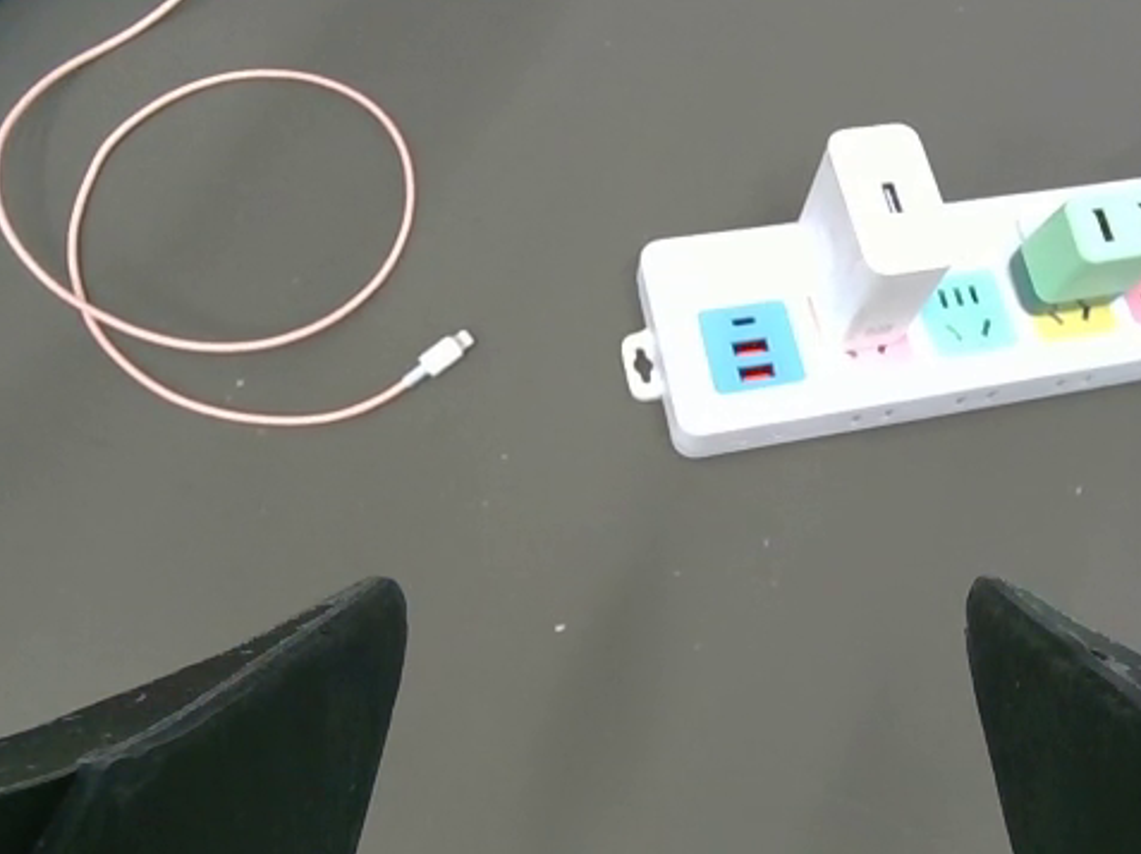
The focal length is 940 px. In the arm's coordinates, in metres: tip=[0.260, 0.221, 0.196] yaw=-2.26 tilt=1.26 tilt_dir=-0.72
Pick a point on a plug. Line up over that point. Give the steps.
Plug: at (876, 216)
Spot straight below the gripper: (633, 733)
Gap right in the image: about 0.068 m
Gap up in the image: about 0.149 m
Image right, in the arm's axes = (cos(yaw), sin(yaw)) = (cos(-2.26), sin(-2.26)) = (-0.636, -0.772)
Image up, in the arm's axes = (-sin(yaw), cos(yaw)) = (0.772, -0.636)
Move = gap right * image right + gap up * image up = 0.068 * (-0.636, -0.772) + 0.149 * (0.772, -0.636) = (0.072, -0.147) m
New position = tip + move = (0.260, 0.221) + (0.072, -0.147) = (0.332, 0.074) m
Distance to move = sqrt(0.072^2 + (-0.147)^2) = 0.164 m
Lined up to begin with (within 0.02 m)? 0.164 >= 0.02, so no
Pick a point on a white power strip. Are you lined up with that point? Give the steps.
White power strip: at (977, 352)
Spot straight below the gripper: (633, 733)
Gap right in the image: about 0.121 m
Gap up in the image: about 0.135 m
Image right, in the arm's axes = (cos(yaw), sin(yaw)) = (cos(-2.26), sin(-2.26)) = (-0.636, -0.772)
Image up, in the arm's axes = (-sin(yaw), cos(yaw)) = (0.772, -0.636)
Move = gap right * image right + gap up * image up = 0.121 * (-0.636, -0.772) + 0.135 * (0.772, -0.636) = (0.027, -0.179) m
New position = tip + move = (0.260, 0.221) + (0.027, -0.179) = (0.287, 0.042) m
Distance to move = sqrt(0.027^2 + (-0.179)^2) = 0.181 m
Lined up (within 0.02 m)? 0.181 >= 0.02, so no
